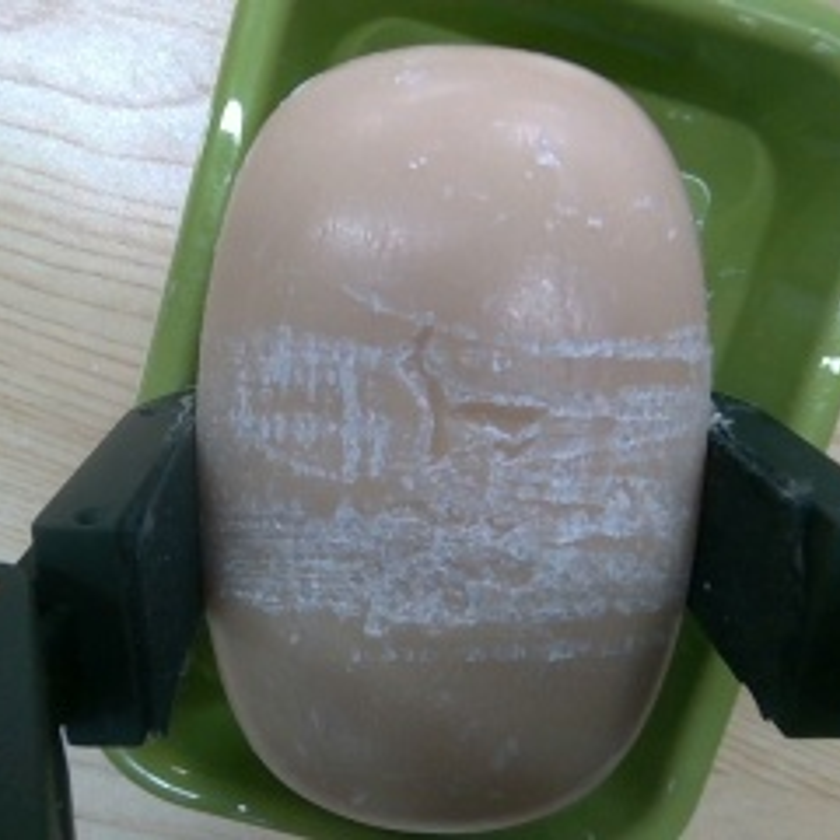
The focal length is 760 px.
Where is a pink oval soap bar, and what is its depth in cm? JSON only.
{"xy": [453, 344], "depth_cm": 7.3}
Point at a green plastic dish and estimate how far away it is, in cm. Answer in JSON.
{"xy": [768, 89], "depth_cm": 11.1}
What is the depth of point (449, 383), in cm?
7.3
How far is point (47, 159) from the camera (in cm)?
13.2
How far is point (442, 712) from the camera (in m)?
0.080
